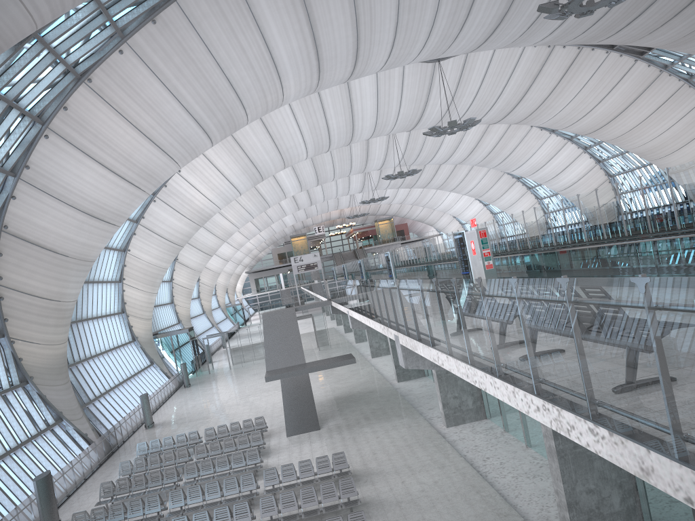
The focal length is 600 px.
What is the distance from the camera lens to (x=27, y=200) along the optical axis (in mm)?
23982

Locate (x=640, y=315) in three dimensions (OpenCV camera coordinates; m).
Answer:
(1.69, 0.32, 3.47)

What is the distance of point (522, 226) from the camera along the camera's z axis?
2052cm

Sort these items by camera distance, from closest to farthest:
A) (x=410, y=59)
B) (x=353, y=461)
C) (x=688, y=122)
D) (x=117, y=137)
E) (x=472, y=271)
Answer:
(x=472, y=271), (x=353, y=461), (x=117, y=137), (x=410, y=59), (x=688, y=122)

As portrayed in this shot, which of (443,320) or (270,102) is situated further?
(270,102)

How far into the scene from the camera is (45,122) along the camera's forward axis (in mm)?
22455

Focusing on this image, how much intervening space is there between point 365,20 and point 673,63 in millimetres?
28139

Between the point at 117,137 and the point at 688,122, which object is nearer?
the point at 117,137

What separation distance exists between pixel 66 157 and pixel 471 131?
4638 centimetres

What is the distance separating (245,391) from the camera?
3844 cm

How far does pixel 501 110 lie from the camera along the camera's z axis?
159 feet

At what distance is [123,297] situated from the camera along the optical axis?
4350 centimetres

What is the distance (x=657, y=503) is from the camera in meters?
11.9

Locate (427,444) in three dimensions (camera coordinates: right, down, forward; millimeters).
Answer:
(2737, 6270, 20481)

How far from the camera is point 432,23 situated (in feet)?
93.2

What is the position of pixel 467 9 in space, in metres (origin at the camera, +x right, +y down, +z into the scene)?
(5.63, -11.72, 28.12)

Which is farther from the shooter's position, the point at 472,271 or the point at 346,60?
the point at 346,60

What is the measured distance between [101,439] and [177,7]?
750 inches

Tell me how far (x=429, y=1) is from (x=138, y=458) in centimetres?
2260

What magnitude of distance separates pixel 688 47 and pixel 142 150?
3120 cm

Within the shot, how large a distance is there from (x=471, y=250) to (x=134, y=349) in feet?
110

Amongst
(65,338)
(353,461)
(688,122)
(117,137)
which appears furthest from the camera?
(688,122)

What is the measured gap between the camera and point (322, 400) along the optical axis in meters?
31.0
